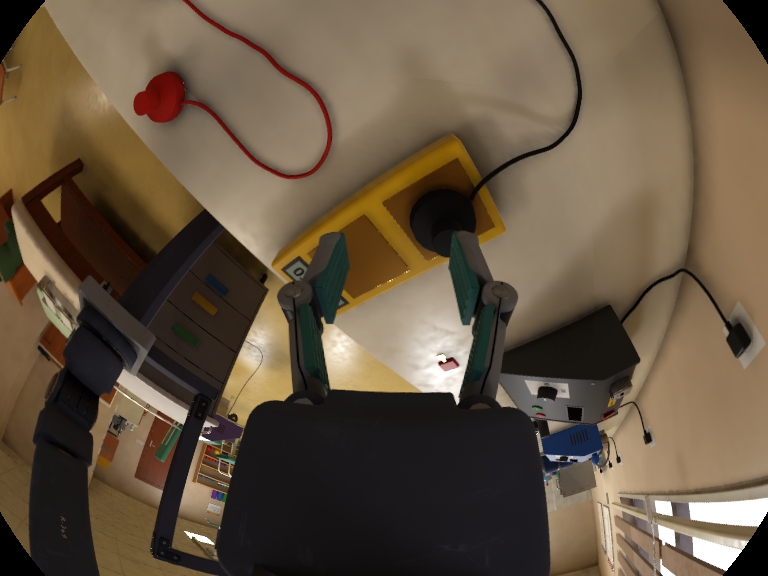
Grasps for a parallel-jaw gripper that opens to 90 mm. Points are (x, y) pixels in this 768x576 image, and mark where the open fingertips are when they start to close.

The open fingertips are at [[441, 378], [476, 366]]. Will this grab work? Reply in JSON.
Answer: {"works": false, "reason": "misses"}

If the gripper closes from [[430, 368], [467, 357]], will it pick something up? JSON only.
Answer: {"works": true}

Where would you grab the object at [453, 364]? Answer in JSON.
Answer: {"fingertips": [[432, 365], [460, 355]]}

